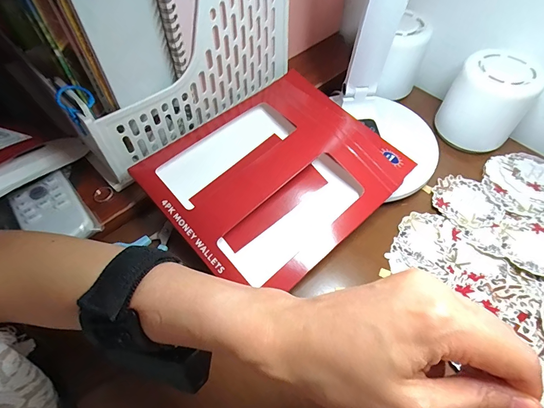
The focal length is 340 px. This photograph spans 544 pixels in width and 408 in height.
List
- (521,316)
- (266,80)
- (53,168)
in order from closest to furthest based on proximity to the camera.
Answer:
(521,316) < (53,168) < (266,80)

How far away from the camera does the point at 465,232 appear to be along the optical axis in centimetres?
34.5

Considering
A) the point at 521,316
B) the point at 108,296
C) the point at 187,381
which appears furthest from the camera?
the point at 521,316

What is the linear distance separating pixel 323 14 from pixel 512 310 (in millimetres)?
453

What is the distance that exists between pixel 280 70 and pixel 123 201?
0.255 meters

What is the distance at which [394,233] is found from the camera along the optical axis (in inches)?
13.88

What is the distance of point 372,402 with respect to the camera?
0.141m

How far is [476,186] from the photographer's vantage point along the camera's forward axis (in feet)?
1.255

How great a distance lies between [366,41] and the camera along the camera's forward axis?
33.9cm

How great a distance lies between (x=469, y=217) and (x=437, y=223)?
0.033 m

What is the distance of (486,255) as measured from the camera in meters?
0.330

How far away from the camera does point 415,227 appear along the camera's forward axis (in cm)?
35.5

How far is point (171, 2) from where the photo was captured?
278mm

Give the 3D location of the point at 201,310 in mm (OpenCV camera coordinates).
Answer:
(-36, 54, 171)

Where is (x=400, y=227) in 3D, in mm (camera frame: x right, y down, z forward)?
(136, 25, 356)

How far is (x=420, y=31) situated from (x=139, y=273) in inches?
16.81

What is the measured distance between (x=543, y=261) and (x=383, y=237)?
144mm

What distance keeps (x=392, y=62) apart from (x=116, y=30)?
319 mm

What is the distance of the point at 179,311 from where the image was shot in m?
0.171

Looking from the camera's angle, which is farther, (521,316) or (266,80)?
(266,80)

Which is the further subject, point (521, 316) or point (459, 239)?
point (459, 239)

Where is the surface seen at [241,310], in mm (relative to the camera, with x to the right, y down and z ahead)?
(-15, 55, 173)

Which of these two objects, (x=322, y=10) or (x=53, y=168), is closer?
(x=53, y=168)
